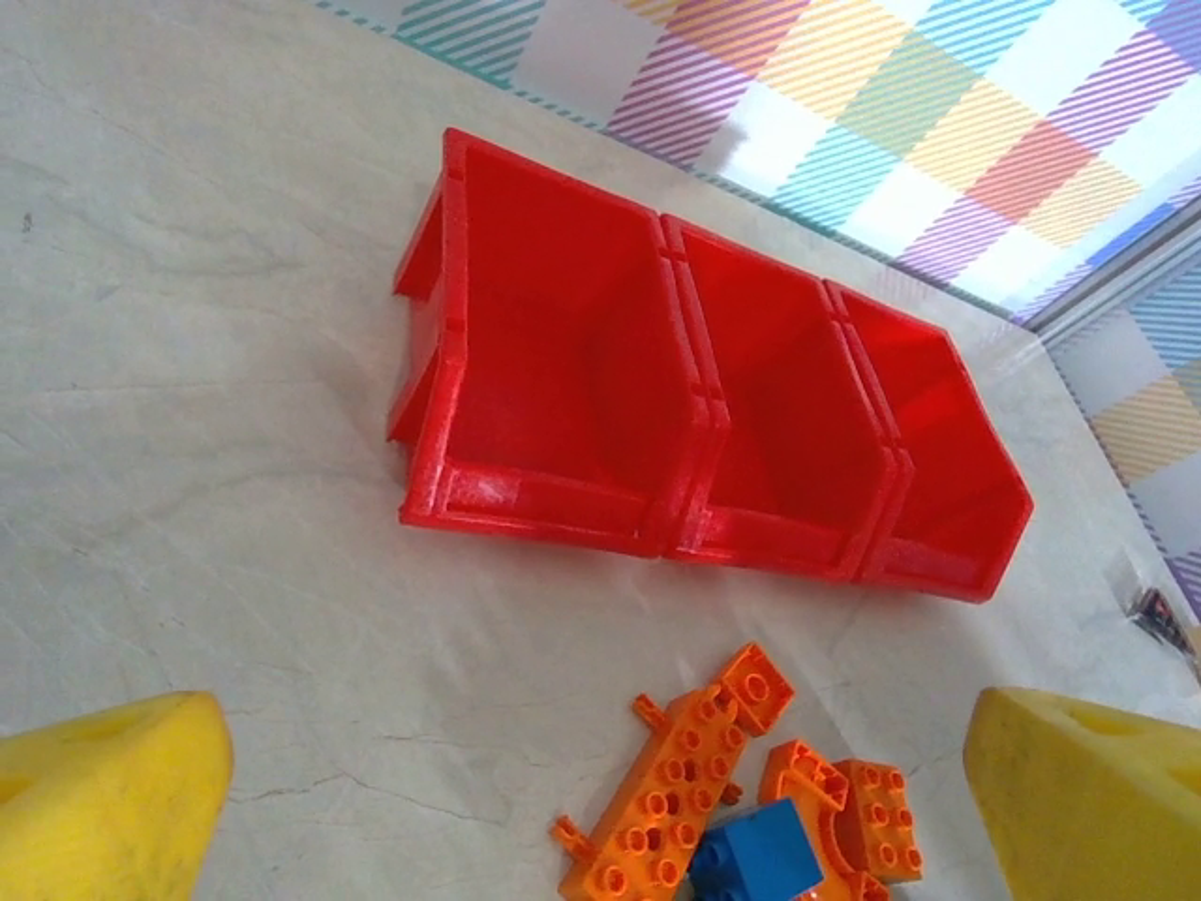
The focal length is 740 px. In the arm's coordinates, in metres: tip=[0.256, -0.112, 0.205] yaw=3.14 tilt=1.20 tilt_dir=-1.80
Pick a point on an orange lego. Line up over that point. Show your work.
Orange lego: at (873, 826)
Going straight down, the gripper lands: below the image
Error right in the image ≈ 0.237 m
Error up in the image ≈ 0.044 m
Image right, in the arm's axes = (cos(yaw), sin(yaw)) = (cos(3.14), sin(3.14)) = (-1.000, 0.002)
Image up, in the arm's axes = (-sin(yaw), cos(yaw)) = (-0.002, -1.000)
Move = error right * image right + error up * image up = 0.237 * (-1.000, 0.002) + 0.044 * (-0.002, -1.000) = (-0.237, -0.044) m
New position = tip + move = (0.256, -0.112) + (-0.237, -0.044) = (0.019, -0.156) m
Distance to move = sqrt((-0.237)^2 + (-0.044)^2) = 0.241 m
Lined up before moving (within 0.02 m)? 0.241 >= 0.02, so no
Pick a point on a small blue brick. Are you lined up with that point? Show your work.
Small blue brick: at (753, 858)
Going straight down, the gripper lands: below the image
Error right in the image ≈ 0.158 m
Error up in the image ≈ 0.024 m
Image right, in the arm's axes = (cos(yaw), sin(yaw)) = (cos(3.14), sin(3.14)) = (-1.000, 0.002)
Image up, in the arm's axes = (-sin(yaw), cos(yaw)) = (-0.002, -1.000)
Move = error right * image right + error up * image up = 0.158 * (-1.000, 0.002) + 0.024 * (-0.002, -1.000) = (-0.158, -0.024) m
New position = tip + move = (0.256, -0.112) + (-0.158, -0.024) = (0.098, -0.136) m
Distance to move = sqrt((-0.158)^2 + (-0.024)^2) = 0.160 m
Lined up (within 0.02 m)? 0.160 >= 0.02, so no
